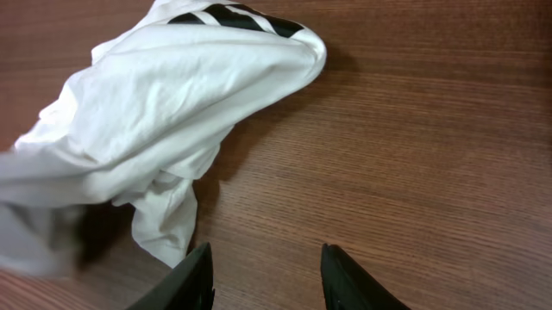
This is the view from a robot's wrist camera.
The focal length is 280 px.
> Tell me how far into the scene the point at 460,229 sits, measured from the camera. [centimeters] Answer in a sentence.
It's roughly 20.1 centimeters from the lens.
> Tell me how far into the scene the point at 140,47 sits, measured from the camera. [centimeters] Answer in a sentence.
It's roughly 21.7 centimeters from the lens.
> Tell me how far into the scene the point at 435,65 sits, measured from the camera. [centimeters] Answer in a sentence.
It's roughly 22.0 centimeters from the lens.
